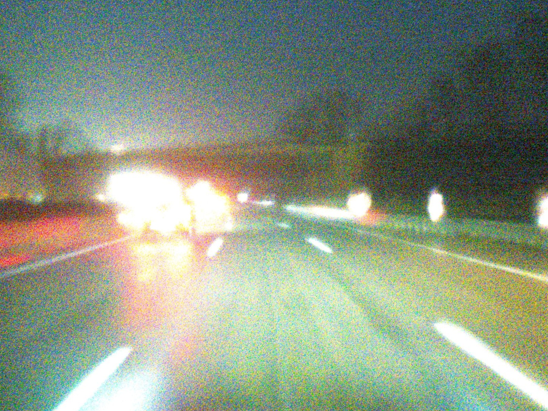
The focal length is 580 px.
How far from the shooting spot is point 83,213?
80.1 feet

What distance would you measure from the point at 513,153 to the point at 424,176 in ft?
36.8

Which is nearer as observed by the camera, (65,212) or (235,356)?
(235,356)

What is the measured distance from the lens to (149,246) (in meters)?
20.8

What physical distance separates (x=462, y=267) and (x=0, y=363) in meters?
11.1

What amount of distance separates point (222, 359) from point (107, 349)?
1.34 meters

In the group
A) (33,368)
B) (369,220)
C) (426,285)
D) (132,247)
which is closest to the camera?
(33,368)

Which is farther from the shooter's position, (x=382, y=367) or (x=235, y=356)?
(x=235, y=356)

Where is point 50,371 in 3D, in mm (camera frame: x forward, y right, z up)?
(5336, -2033, -1432)

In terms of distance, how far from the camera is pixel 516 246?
20373 millimetres

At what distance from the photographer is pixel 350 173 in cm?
5881

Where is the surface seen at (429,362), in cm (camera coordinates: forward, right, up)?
(579, 155, -148)

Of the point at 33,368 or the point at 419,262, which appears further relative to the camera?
the point at 419,262

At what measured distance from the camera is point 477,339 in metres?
6.56

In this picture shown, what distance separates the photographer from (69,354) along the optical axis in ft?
19.4

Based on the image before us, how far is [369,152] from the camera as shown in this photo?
2251 inches

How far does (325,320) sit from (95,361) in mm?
3195

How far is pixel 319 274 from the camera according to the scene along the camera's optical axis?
12.7 m

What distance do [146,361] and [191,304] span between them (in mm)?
3294

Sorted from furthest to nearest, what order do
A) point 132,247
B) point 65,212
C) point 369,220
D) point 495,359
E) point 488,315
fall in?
point 369,220, point 65,212, point 132,247, point 488,315, point 495,359

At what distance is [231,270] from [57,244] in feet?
27.0

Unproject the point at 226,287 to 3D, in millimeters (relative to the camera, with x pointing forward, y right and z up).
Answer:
(10603, -856, -1422)

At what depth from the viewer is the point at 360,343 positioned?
646 cm
